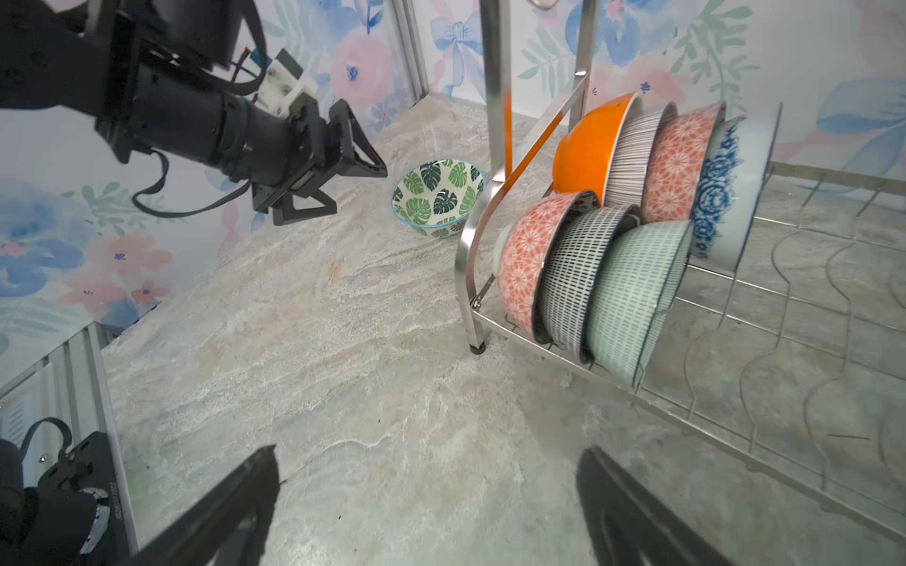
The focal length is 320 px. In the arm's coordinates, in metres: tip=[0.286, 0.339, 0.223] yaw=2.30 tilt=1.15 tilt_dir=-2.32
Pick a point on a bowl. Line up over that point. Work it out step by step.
Bowl: pixel (533, 234)
Where the gripper would land: (479, 518)
Error right in the image ≈ 0.064 m
Error up in the image ≈ 0.140 m
Image right, in the arm's axes = (cos(yaw), sin(yaw)) = (cos(2.30), sin(2.30)) = (-0.666, 0.746)
Image up, in the arm's axes = (-sin(yaw), cos(yaw)) = (-0.746, -0.666)
Move = error right × image right + error up × image up = 0.064 × (-0.666, 0.746) + 0.140 × (-0.746, -0.666) = (-0.147, -0.045) m
Target = tip + move = (0.286, 0.339) + (-0.147, -0.045) = (0.139, 0.294) m
Length of the move = √((-0.147)² + (-0.045)²) = 0.154 m
Lined up already (within 0.02 m)? 0.154 ≥ 0.02, so no
